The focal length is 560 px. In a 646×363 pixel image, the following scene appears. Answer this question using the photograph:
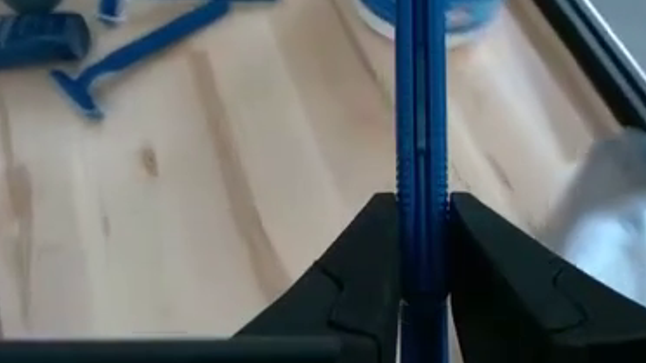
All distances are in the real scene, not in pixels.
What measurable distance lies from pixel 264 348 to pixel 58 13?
355mm

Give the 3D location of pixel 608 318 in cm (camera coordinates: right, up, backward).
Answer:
(3.1, -1.5, -6.0)

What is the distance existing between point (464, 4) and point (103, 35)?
0.23 meters

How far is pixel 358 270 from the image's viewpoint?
7.5cm

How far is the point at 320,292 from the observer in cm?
7.0

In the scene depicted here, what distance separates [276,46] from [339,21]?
0.05m

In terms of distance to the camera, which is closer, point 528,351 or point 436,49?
point 528,351

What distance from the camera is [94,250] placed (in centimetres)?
30.3

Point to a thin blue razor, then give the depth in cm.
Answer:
(417, 26), 10.4 cm

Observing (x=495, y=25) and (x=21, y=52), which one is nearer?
(x=21, y=52)

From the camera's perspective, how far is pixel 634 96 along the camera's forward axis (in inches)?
13.02

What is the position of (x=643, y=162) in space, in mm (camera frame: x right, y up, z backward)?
(143, 8, -239)

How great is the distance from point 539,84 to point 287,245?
0.628 ft

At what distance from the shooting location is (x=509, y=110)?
343mm

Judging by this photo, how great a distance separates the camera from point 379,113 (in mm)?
341

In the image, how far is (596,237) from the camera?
0.25m

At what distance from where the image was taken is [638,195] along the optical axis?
23.9 centimetres

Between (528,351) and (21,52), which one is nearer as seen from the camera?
(528,351)
